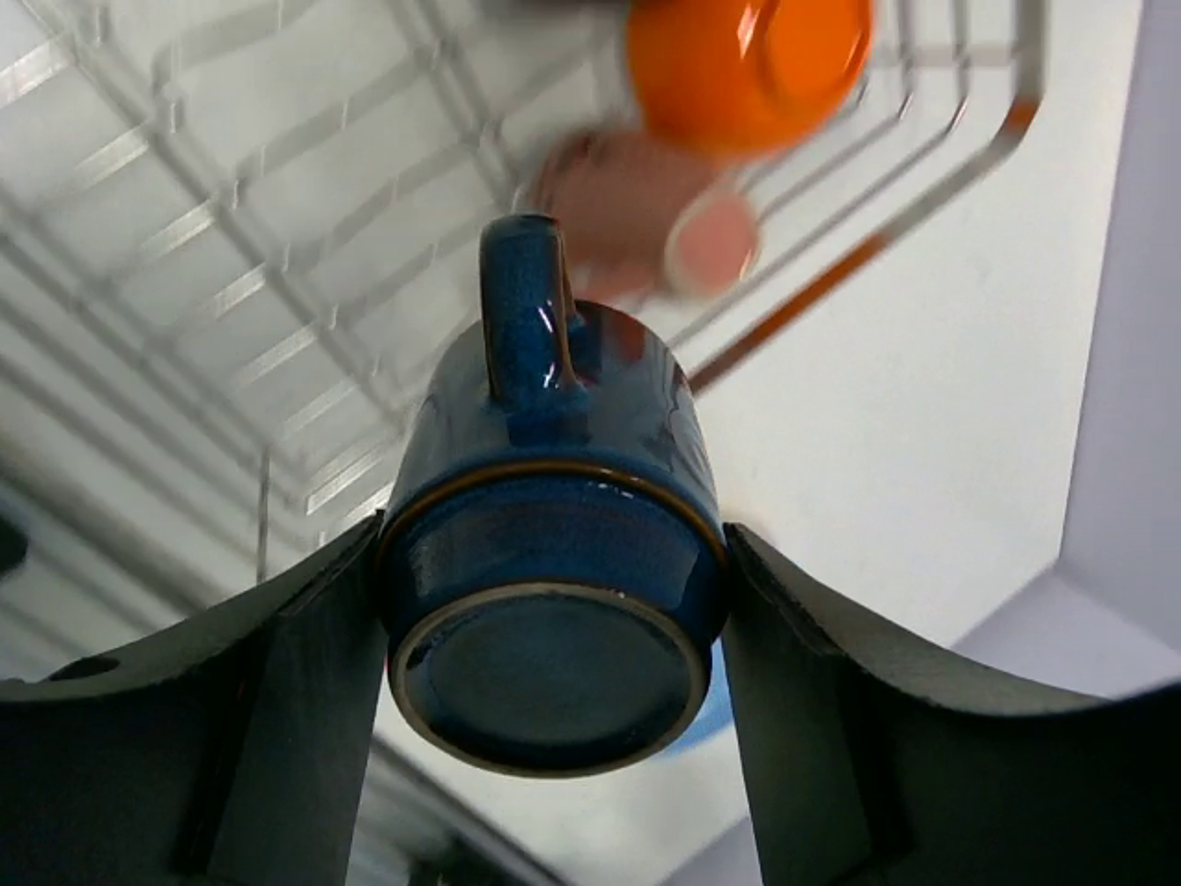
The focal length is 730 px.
From the image, the width of the dark mug at (550, 554) is estimated at 5.6 cm.
The real-world length of the dark mug at (550, 554) comes to approximately 9.3 cm.
Looking at the orange bowl at (735, 78) and the dark mug at (550, 554), the one further back is the orange bowl.
